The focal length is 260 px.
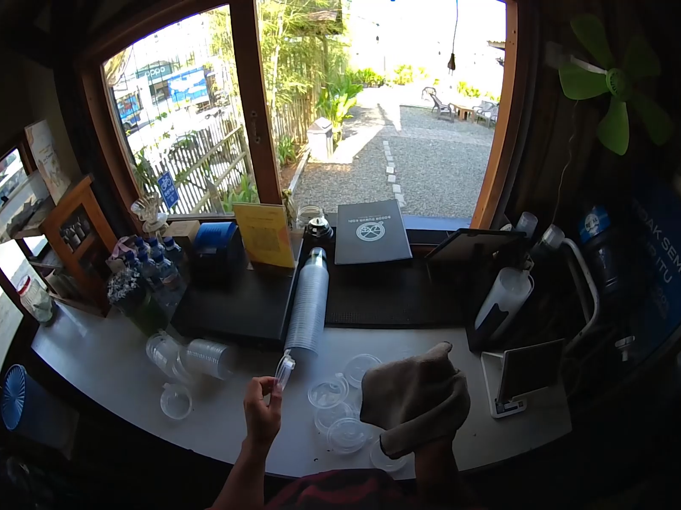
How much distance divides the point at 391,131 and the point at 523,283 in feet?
18.220

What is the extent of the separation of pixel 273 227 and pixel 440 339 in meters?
0.557

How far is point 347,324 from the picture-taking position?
74.8cm

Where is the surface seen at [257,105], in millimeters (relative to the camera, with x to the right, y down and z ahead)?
(-237, -437, 645)

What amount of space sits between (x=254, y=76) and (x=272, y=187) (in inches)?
14.91

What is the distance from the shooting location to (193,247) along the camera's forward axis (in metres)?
0.705

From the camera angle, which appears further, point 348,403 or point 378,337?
point 378,337

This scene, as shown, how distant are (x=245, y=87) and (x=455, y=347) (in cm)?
96.1

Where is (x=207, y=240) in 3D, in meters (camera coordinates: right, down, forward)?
(-0.392, -0.040, 0.705)

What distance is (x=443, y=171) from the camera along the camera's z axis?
3.872 m

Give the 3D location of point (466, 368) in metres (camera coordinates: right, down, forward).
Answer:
(0.354, 0.318, 0.626)

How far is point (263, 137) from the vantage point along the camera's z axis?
724 mm

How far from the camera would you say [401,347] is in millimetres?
668

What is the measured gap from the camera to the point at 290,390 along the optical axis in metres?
0.573

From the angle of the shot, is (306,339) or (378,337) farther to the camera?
(378,337)

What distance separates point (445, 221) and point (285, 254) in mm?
713

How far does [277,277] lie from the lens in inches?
29.43

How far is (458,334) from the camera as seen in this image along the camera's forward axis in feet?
2.286

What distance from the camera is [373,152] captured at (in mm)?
4361

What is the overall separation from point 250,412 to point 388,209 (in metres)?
0.808
